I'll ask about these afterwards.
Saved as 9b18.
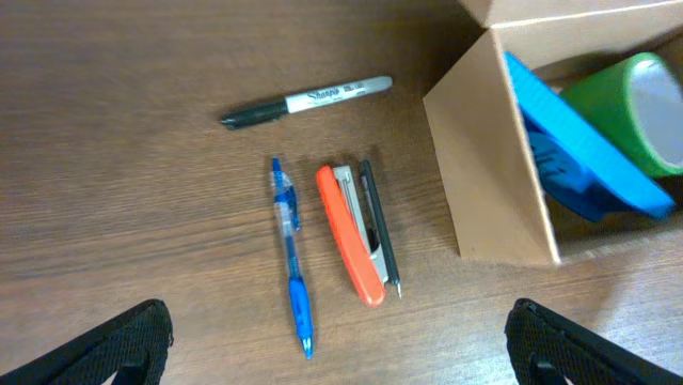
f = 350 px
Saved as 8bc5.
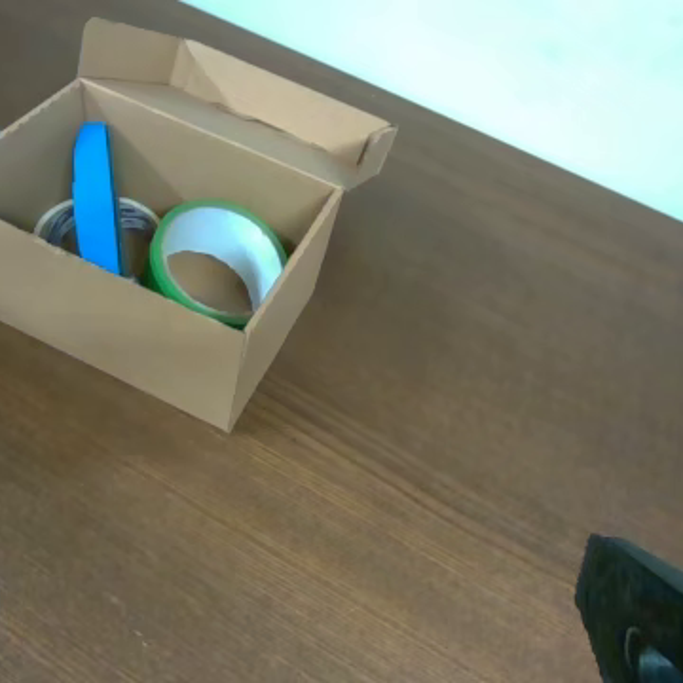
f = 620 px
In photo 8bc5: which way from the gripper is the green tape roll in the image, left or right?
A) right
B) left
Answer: B)
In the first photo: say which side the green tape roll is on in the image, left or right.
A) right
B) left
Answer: A)
